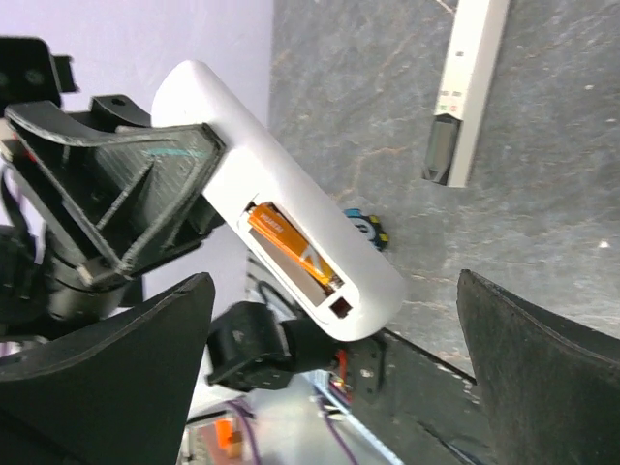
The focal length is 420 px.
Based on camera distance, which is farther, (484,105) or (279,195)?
(484,105)

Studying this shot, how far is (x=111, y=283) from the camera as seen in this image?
0.270 metres

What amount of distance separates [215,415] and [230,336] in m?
0.475

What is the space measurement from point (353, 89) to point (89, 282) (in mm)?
359

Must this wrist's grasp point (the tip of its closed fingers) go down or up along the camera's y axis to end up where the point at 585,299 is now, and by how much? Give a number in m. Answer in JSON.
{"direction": "down", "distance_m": 0.024}

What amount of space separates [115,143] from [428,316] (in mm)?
286

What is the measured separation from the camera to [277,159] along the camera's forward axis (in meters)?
0.176

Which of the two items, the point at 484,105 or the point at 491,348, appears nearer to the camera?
the point at 491,348

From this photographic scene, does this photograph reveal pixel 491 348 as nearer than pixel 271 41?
Yes

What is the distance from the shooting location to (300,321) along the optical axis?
1.608 feet

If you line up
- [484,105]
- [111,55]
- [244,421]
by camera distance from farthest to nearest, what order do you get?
[244,421] → [111,55] → [484,105]

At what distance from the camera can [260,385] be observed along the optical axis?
0.431 meters

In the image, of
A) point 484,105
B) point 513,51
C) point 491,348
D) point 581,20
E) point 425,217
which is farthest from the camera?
point 425,217

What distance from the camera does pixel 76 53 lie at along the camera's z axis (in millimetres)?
600

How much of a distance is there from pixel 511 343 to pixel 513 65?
10.19 inches

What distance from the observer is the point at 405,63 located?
39.2cm

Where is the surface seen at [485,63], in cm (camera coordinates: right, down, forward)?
(12.9, -12.4, 29.7)

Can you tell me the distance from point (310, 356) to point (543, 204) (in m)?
0.292

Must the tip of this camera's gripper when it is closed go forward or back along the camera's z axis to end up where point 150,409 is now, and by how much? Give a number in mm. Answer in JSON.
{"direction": "back", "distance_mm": 47}

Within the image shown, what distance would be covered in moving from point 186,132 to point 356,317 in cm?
10.1

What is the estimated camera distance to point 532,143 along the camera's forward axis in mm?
278

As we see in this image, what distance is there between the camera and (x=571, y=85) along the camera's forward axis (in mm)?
253

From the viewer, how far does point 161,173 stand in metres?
0.189

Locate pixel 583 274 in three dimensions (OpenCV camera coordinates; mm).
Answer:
(171, 26, 249)

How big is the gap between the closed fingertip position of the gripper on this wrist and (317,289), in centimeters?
2.7

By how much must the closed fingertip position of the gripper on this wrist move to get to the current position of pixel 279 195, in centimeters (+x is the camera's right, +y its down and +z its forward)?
(-2.1, -3.3, 2.3)

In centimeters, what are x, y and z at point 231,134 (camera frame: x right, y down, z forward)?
(-3.2, -4.1, 17.5)
